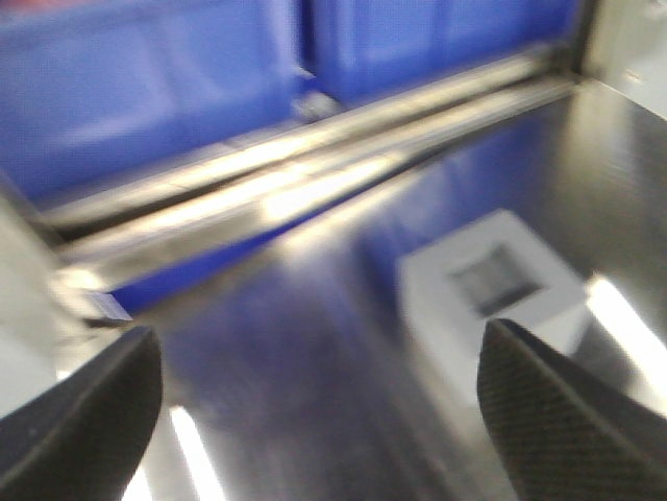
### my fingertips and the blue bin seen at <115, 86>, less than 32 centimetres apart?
nope

